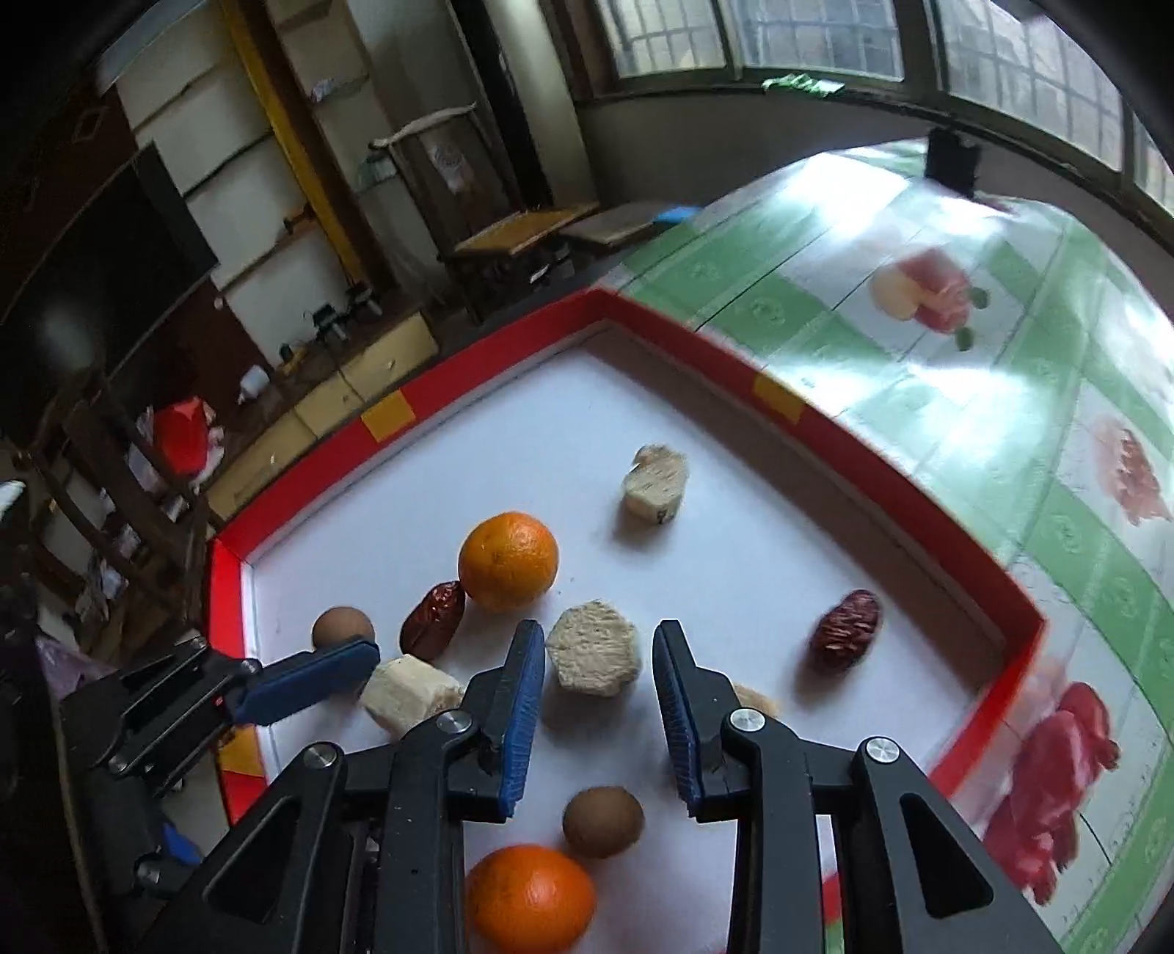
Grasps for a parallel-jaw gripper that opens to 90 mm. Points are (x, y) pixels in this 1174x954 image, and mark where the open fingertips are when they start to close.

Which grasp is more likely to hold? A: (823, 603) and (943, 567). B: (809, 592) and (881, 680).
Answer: B

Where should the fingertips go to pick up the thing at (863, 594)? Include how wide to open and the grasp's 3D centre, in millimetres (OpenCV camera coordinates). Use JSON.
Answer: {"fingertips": [[803, 592], [882, 683]], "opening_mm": 41, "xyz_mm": [79, 36, 124]}

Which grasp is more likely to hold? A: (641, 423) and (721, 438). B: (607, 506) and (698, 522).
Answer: B

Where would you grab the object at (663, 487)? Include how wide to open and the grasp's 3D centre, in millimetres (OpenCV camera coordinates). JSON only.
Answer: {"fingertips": [[599, 502], [716, 486]], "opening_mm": 45, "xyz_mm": [25, -11, 169]}

